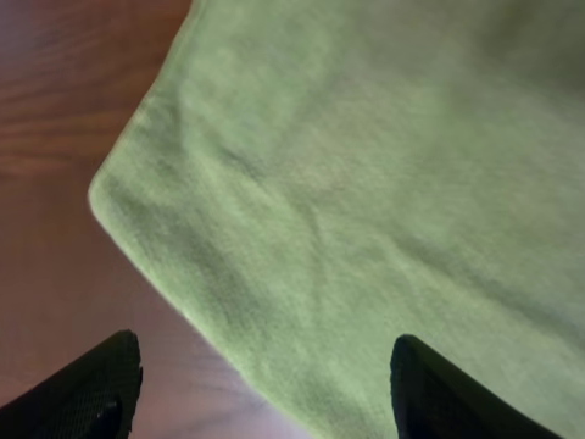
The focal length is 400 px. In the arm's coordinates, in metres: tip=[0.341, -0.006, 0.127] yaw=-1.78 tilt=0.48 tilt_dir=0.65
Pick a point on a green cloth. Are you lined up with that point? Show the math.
Green cloth: pixel (377, 181)
Where the gripper would land: (354, 254)
Error right in the picture ≈ 0.011 m
Error up in the picture ≈ 0.041 m
Picture right, in the arm's axes = (cos(yaw), sin(yaw)) = (cos(-1.78), sin(-1.78)) = (-0.208, -0.978)
Picture up, in the arm's axes = (-sin(yaw), cos(yaw)) = (0.978, -0.208)
Move = error right * picture right + error up * picture up = 0.011 * (-0.208, -0.978) + 0.041 * (0.978, -0.208) = (0.038, -0.019) m
Goal = tip + move = (0.341, -0.006) + (0.038, -0.019) = (0.379, -0.025) m
Distance to move = sqrt(0.038^2 + (-0.019)^2) = 0.042 m
Lined up (within 0.02 m)? 0.042 >= 0.02, so no
